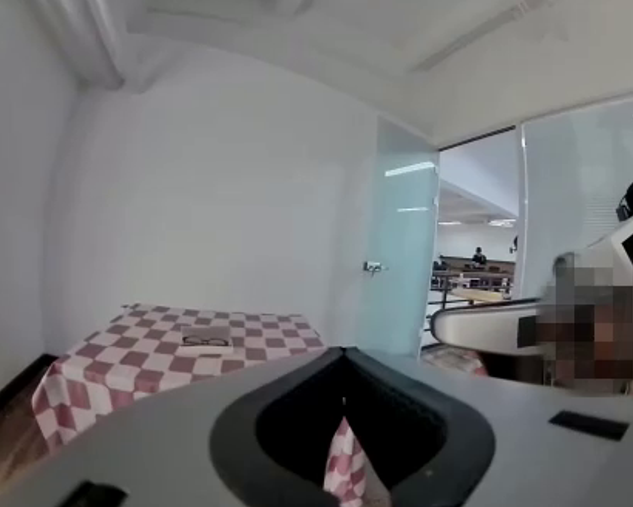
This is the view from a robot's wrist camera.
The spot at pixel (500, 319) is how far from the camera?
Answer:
About 0.11 meters.
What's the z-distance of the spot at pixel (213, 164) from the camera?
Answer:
About 1.52 meters.
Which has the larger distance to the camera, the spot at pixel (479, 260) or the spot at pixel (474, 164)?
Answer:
The spot at pixel (479, 260).
